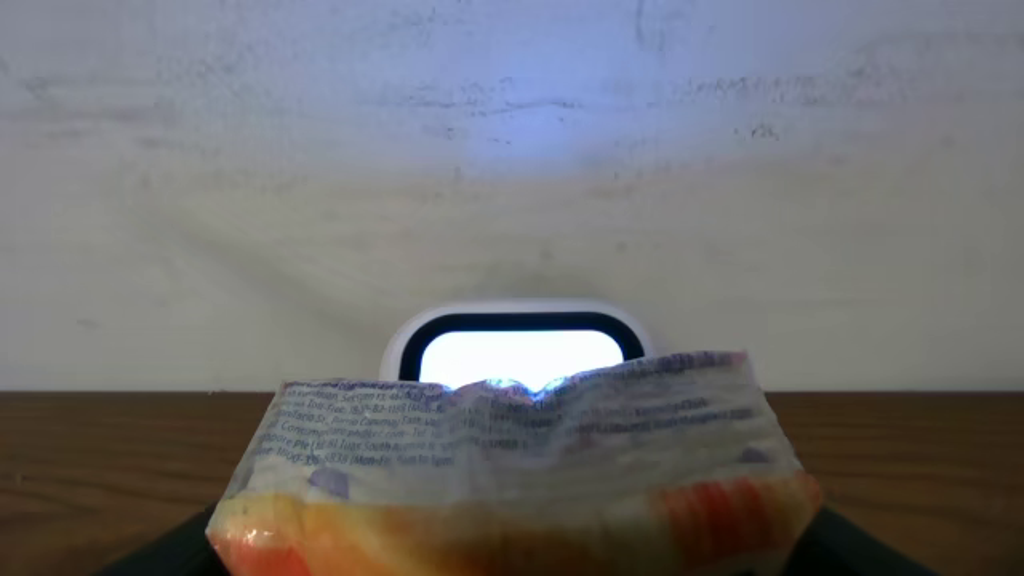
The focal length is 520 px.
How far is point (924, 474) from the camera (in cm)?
21.1
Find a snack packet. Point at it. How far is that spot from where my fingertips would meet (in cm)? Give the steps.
Where the fingertips would meet: at (511, 473), depth ≈ 9.5 cm
Snack packet: at (620, 472), depth ≈ 6.3 cm
Forward = object depth − fingertip depth = 6.3 − 9.5 = -3.2 cm
Right of the fingertips ≈ 1.4 cm
Down from the fingertips ≈ -1.1 cm
Distance = √(forward² + right² + down²) = √((-3.2)² + 1.4² + (-1.1)²) = 3.7 cm
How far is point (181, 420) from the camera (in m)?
0.25
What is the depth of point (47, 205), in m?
0.20
